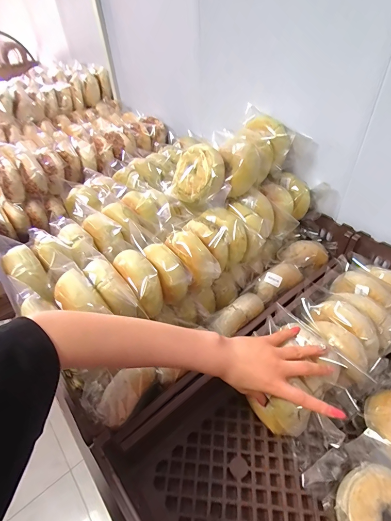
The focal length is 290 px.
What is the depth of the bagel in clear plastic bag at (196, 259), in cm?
47.8
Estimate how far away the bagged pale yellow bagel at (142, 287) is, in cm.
44.9
